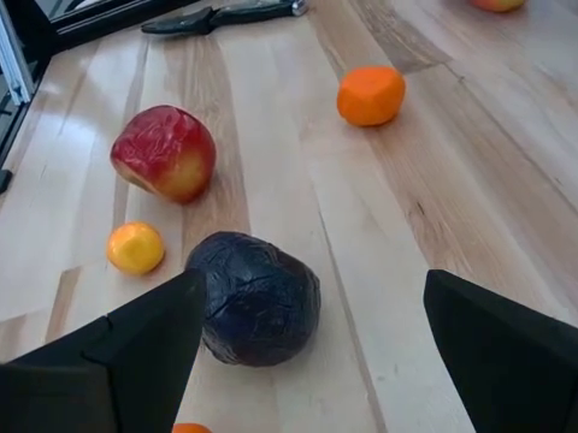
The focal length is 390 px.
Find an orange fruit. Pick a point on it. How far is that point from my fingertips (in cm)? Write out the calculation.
Where the fingertips would meet: at (318, 286), depth: about 10.9 cm
Orange fruit: at (136, 245), depth: about 22.4 cm
Ahead = object depth - fingertip depth = 22.4 - 10.9 = 11.5 cm
Right of the fingertips: about -9.3 cm
Down from the fingertips: about -0.3 cm
Total distance = sqrt(ahead^2 + right^2 + down^2) = sqrt(11.5^2 + (-9.3)^2 + (-0.3)^2) = 14.8 cm
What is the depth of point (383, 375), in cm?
16.9
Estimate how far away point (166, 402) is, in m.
0.080
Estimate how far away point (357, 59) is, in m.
0.321
